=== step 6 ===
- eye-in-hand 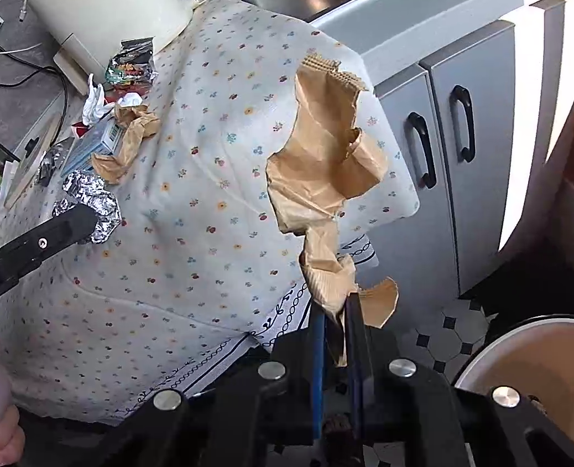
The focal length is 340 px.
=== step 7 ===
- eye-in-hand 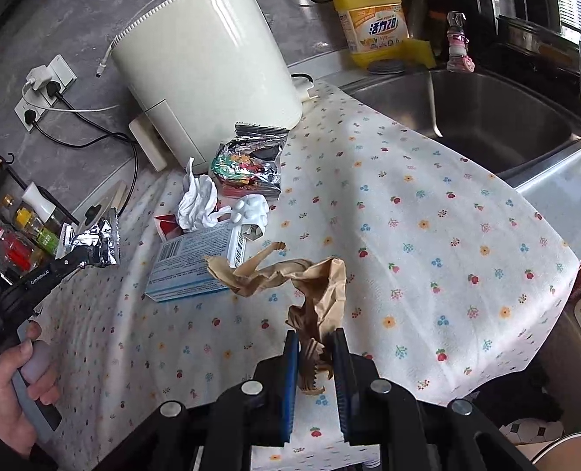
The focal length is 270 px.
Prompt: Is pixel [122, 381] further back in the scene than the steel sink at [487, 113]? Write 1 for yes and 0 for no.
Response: 0

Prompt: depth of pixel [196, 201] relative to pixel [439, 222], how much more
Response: 3.1 inches

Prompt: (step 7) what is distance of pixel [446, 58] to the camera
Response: 15.5 inches

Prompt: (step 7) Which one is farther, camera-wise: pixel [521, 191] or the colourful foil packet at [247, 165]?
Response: the colourful foil packet at [247, 165]

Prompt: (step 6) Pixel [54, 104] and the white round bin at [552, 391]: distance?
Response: 45.6 inches

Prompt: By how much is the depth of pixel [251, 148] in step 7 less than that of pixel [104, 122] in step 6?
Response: 3.5 inches

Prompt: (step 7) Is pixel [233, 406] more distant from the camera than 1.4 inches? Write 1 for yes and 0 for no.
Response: 1

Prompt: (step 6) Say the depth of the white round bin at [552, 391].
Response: 14.2 inches

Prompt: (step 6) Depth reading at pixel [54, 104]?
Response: 25.3 inches

